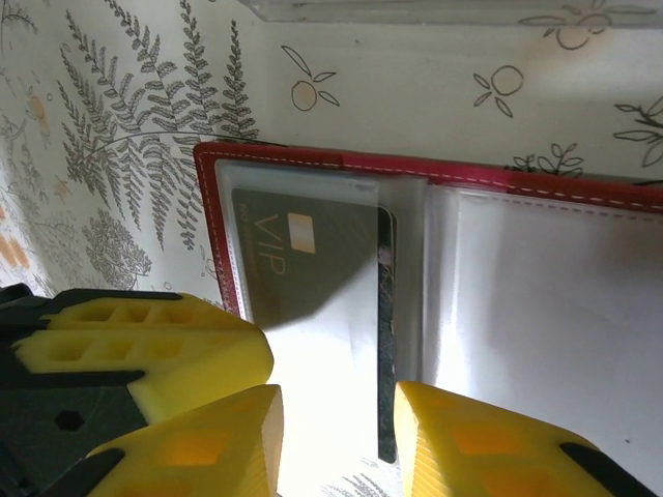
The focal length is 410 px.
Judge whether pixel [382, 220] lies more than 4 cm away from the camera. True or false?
true

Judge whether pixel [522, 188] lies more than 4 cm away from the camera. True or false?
true

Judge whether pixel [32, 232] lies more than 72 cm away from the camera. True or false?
false

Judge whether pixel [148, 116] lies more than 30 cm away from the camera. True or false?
false

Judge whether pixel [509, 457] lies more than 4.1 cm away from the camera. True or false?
true

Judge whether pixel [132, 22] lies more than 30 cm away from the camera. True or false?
false

